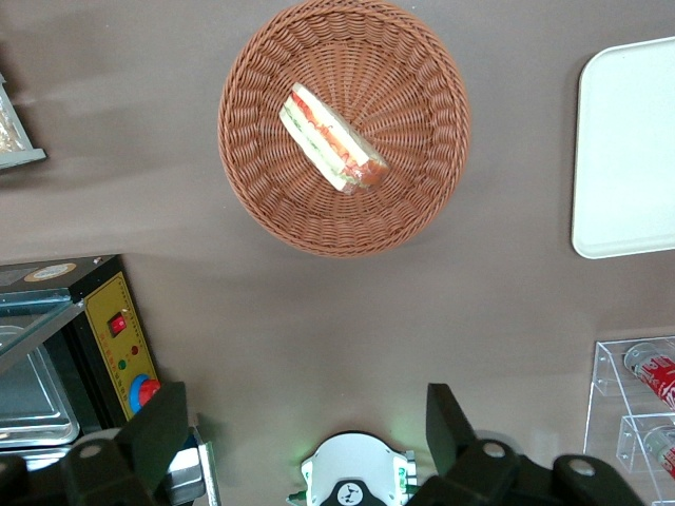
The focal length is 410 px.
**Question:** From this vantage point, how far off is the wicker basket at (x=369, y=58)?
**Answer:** About 479 mm.

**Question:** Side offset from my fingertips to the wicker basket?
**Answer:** Right by 49 mm.

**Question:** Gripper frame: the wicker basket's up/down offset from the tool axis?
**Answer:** Up by 232 mm.

